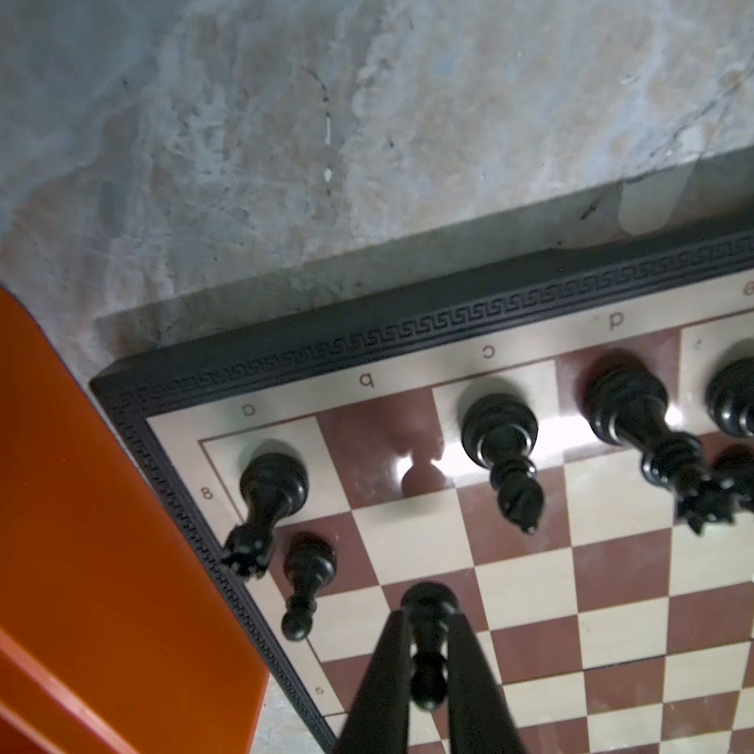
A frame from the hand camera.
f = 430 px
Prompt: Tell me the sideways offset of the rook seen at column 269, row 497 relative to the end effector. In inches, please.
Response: 1.5 inches left to line up with the rook seen at column 269, row 497.

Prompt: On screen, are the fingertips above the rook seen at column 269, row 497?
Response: No.

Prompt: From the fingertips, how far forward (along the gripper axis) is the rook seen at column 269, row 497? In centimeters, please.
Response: Around 2.3 centimeters to go.

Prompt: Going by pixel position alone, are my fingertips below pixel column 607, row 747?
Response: No.

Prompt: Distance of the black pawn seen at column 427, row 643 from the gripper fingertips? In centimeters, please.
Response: It's 0.5 centimeters.

